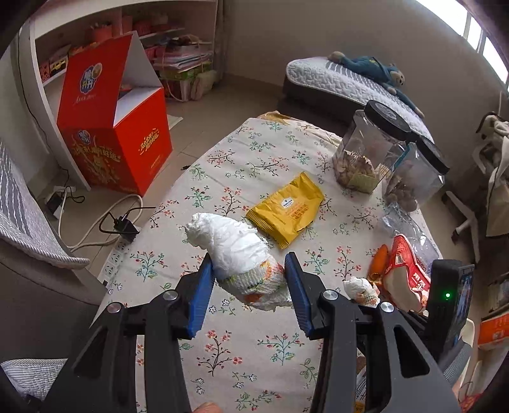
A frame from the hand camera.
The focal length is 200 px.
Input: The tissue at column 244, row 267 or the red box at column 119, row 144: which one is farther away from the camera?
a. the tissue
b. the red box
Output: b.
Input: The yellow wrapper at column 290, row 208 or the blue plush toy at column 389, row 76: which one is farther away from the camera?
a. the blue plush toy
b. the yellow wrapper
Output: a.
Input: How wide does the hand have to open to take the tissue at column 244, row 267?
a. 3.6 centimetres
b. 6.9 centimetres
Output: a.
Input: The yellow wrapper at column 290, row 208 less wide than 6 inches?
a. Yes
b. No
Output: a.
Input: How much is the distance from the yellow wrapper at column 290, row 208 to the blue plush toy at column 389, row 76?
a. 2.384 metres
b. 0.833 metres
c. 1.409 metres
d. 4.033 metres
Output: b.
